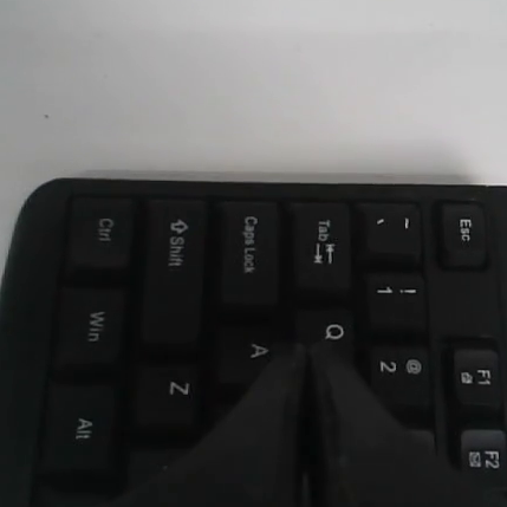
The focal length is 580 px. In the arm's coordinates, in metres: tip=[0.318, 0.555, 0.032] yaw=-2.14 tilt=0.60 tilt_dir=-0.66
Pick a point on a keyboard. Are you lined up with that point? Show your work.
Keyboard: at (151, 296)
Going straight down, the gripper lands at: (292, 410)
Gap right in the picture ≈ -0.037 m
Gap up in the picture ≈ 0.028 m
Picture right, in the arm's axes = (cos(yaw), sin(yaw)) = (cos(-2.14), sin(-2.14)) = (-0.539, -0.842)
Picture up, in the arm's axes = (-sin(yaw), cos(yaw)) = (0.842, -0.539)
Move = gap right × picture right + gap up × picture up = -0.037 × (-0.539, -0.842) + 0.028 × (0.842, -0.539) = (0.044, 0.016) m
Target = tip + move = (0.318, 0.555) + (0.044, 0.016) = (0.362, 0.571) m
Distance to move = √(0.044² + 0.016²) = 0.047 m
Lined up (within 0.02 m)? 0.047 ≥ 0.02, so no
